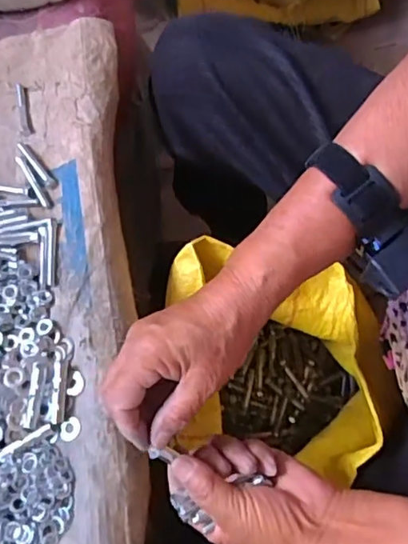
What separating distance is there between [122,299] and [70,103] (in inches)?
7.75

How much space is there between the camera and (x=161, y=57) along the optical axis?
1.648 feet

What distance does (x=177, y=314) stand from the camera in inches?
14.40

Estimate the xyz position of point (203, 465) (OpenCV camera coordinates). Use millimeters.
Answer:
(0, 130, 387)

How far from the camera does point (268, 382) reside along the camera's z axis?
0.674m

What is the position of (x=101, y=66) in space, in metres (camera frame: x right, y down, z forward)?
(-0.103, -0.208, 0.519)

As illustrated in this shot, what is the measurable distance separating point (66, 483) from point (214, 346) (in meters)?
0.157

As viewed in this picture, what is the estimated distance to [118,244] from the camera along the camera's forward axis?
470 mm

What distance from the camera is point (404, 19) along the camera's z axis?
3.212ft

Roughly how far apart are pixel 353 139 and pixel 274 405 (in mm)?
397

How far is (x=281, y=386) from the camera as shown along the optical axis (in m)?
0.672

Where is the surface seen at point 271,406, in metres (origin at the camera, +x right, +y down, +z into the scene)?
(0.082, 0.157, 0.674)

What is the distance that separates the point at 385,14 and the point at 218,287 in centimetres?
85.5

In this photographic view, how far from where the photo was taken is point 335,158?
363mm

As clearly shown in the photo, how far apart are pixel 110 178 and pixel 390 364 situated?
29.2cm

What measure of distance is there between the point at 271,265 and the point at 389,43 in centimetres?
84.1

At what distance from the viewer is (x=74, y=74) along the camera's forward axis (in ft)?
1.680

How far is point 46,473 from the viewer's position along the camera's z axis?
1.337ft
